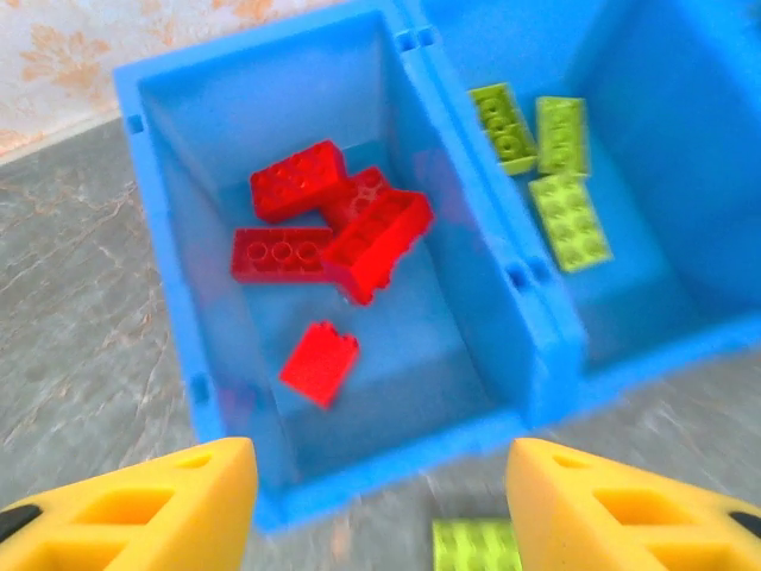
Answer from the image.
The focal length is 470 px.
Q1. If the image is covered over from the top downward, is the small green brick seen at (561, 115) hidden before the small red lego seen at (268, 255)?
[A] yes [B] no
A1. A

Q2. If the small red lego seen at (268, 255) and the small green brick seen at (561, 115) swapped places, would the small red lego seen at (268, 255) end up farther right in the picture?
[A] yes [B] no
A2. A

Q3. If a zoomed-in crop is centered on the small red lego seen at (268, 255) and I want it on the small green brick seen at (561, 115) instead, which way do I slide the crop, right or left?
[A] left [B] right
A3. B

Q4. If this image were a map with north pointing up, which of the small red lego seen at (268, 255) or the small green brick seen at (561, 115) would lie further north?
[A] the small green brick [B] the small red lego
A4. A

